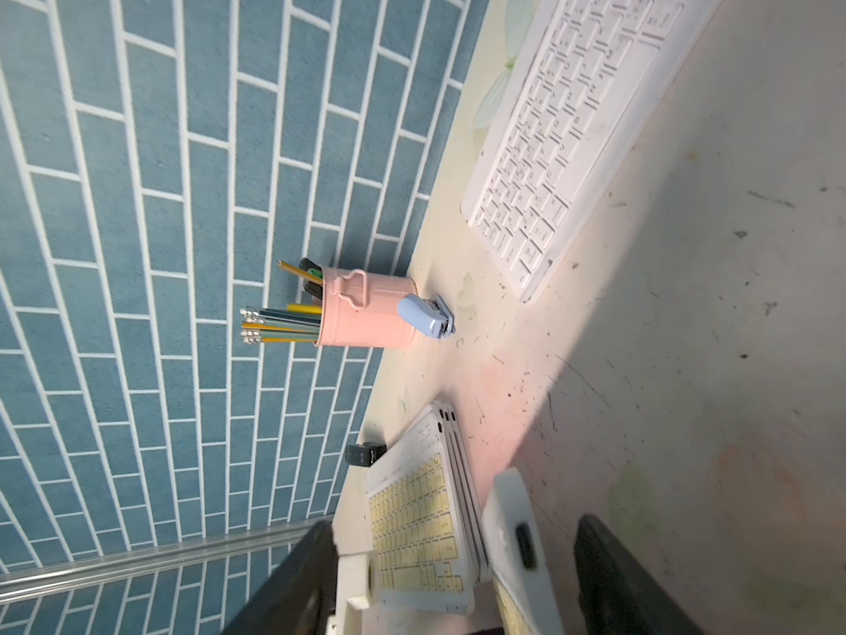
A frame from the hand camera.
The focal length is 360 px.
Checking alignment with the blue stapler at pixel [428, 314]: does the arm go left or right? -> Left, judging by the image.
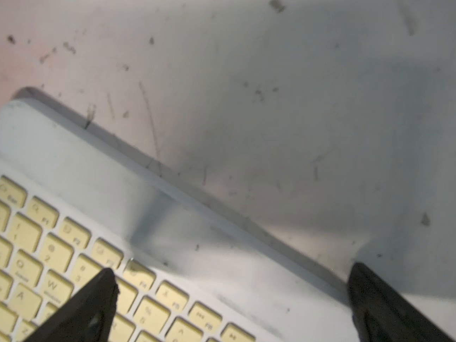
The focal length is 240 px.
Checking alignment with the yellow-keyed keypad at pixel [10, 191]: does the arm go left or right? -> Left, judging by the image.
